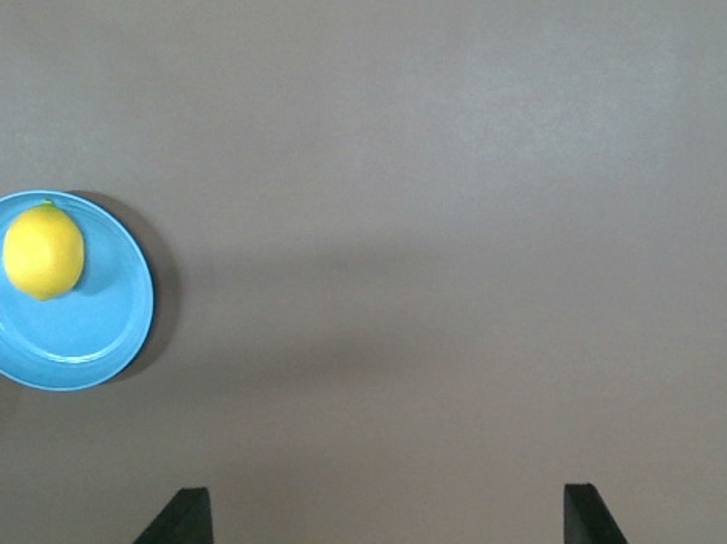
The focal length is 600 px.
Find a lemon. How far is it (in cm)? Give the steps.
Position in the image: (45, 249)
Endpoints: (13, 283), (74, 222)
Span in pixels = sqrt((74 - 13)**2 + (283 - 222)**2) = 86 px
Actual span ~ 7.5 cm
Distance = focal length * actual span / span in pixels = 600 * 7.5 / 86 = 52.3 cm
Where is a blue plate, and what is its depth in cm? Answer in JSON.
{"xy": [92, 340], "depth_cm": 59.2}
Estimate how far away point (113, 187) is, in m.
0.580
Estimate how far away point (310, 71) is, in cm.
56.0
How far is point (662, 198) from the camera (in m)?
0.576
